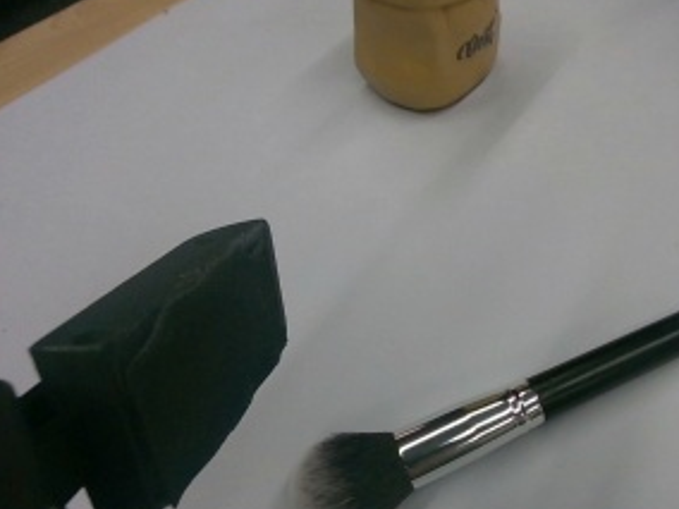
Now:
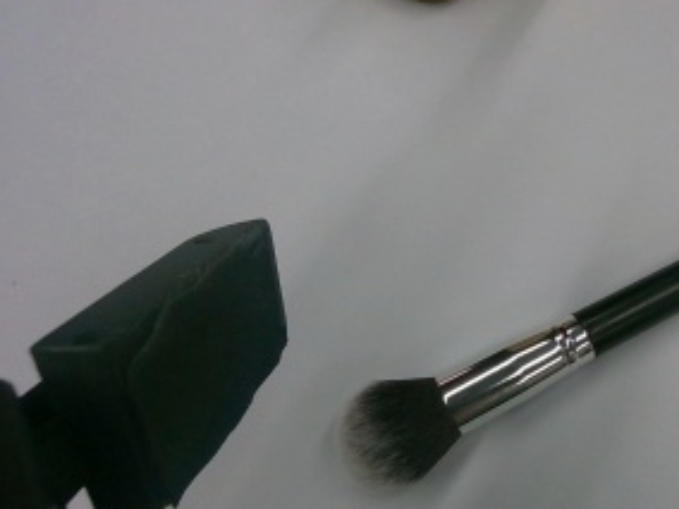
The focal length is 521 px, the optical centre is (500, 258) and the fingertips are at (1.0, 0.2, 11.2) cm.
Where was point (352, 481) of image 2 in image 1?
out of view
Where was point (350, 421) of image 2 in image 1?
[307, 466]
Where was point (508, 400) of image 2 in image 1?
[459, 457]
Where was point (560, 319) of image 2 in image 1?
[515, 382]
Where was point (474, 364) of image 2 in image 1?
[429, 421]
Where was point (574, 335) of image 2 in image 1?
[526, 398]
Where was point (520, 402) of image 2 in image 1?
[472, 460]
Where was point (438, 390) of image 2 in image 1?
[394, 443]
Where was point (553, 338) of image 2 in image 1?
[506, 399]
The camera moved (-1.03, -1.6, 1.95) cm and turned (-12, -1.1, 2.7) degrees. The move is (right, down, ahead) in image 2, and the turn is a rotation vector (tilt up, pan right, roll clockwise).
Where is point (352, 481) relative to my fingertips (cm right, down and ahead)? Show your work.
Match in image 1: out of view, so can't triangulate
Estimated depth ~ 17.2 cm
Right of the camera = (x - centre x) * depth / focal length = (352 - 500) * 17.2 / 521 = -4.9 cm
Down from the camera = (y - centre y) * depth / focal length = (481 - 258) * 17.2 / 521 = 7.4 cm
From the fingertips = (right, down, depth) - fingertips = (-4.9, 7.4, 17.2) - (1.0, 0.2, 11.2) = (-5.9, 7.2, 6.0) cm
If I closed now, would that point be between the fingertips? no
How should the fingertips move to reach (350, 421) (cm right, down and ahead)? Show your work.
Match in image 1: (307, 466)
Lens distortion: small
With the camera's turn undone = (307, 466) rotated by (12, 1.1, -2.7) degrees = (336, 355)
Shift in y = 355 - 421 = -66 px
Pixels from centre = 355 - 258 = 97 px
Depth = (focal length * move down - pixels from centre * move ahead) / shift = (521 * (-1.6) - 97 * 1.95) / (-66) = (-833.6 - 189.15) / (-66) = -1022.75 / (-66) = 15.5 cm
Right of the camera = (x - centre x) * depth / focal length = (350 - 500) * 15.5 / 521 = -4.5 cm
Down from the camera = (y - centre y) * depth / focal length = (421 - 258) * 15.5 / 521 = 4.8 cm
From the fingertips = (right, down, depth) - fingertips = (-4.5, 4.8, 15.5) - (1.0, 0.2, 11.2) = (-5.5, 4.6, 4.3) cm
If I closed now, would that point be between the fingertips? no
